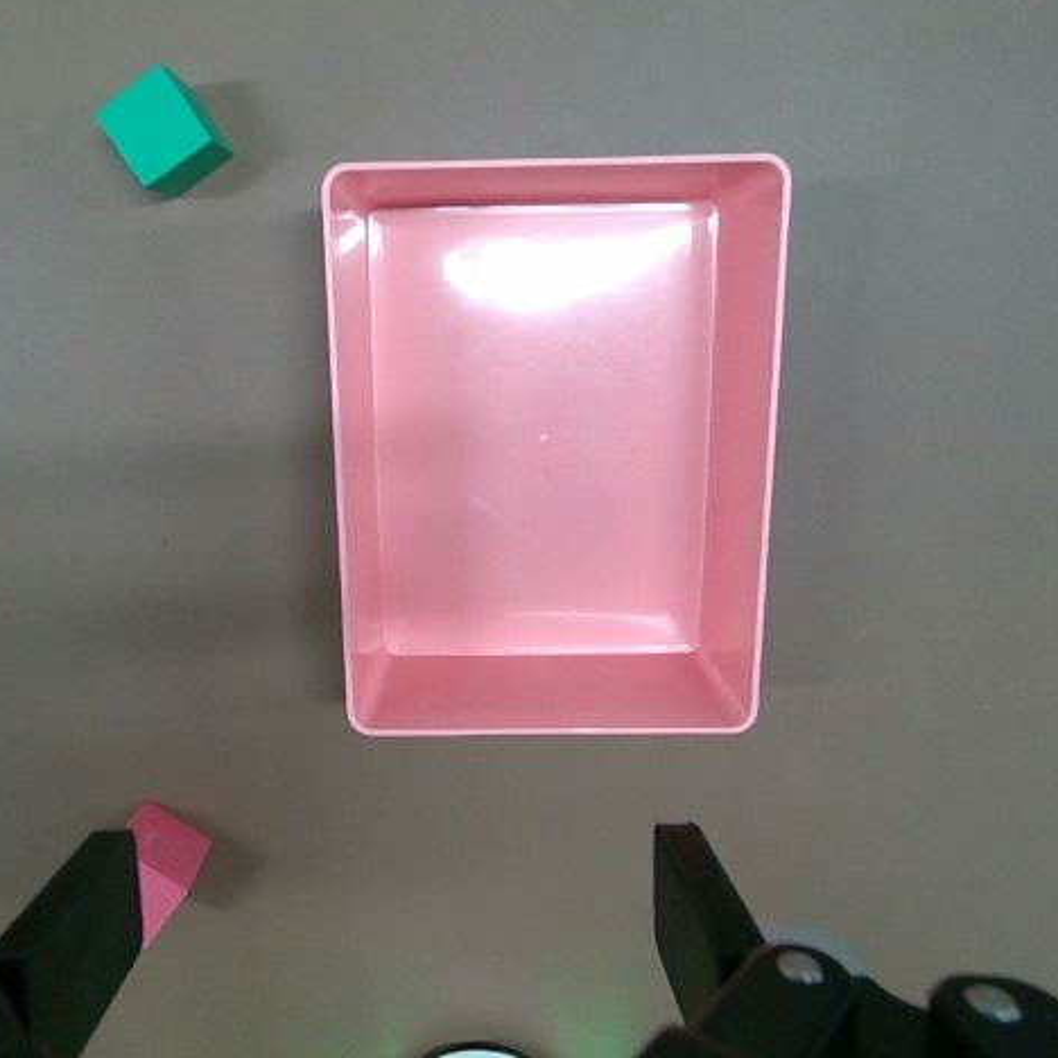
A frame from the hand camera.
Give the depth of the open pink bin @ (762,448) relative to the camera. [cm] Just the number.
48.1
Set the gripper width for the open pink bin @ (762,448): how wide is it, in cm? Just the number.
24.4
